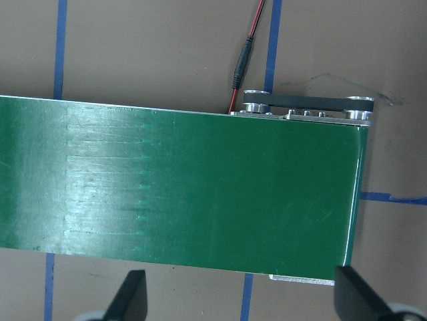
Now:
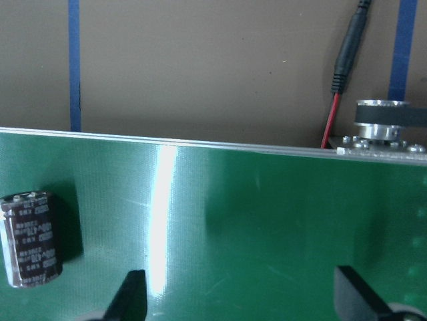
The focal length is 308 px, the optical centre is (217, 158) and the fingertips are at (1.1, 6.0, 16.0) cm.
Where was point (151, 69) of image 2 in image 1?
[117, 66]
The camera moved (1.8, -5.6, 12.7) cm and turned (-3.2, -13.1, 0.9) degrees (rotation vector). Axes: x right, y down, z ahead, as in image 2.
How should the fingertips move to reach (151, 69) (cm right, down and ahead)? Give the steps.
In image 1: (117, 66)
Lens distortion: small
Corrected for the turn = (117, 66) rotated by (3.2, 13.1, -0.9) degrees = (188, 53)
Shift in x = 188 - 151 = 37 px
Pixels from centre = 188 - 217 = -29 px
Depth = (focal length * move right - pixels from centre * move ahead) / shift = (308 * 1.8 - (-29) * 12.7) / 37 = (554.4 - (-368.3)) / 37 = 922.7 / 37 = 24.9 cm
Right of the camera = (x - centre x) * depth / focal length = (151 - 217) * 24.9 / 308 = -5.3 cm
Down from the camera = (y - centre y) * depth / focal length = (69 - 158) * 24.9 / 308 = -7.2 cm
Offset = (right, down, depth) - fingertips = (-5.3, -7.2, 24.9) - (1.1, 6.0, 16.0) = (-6.4, -13.2, 8.9) cm
Between the fingers? no
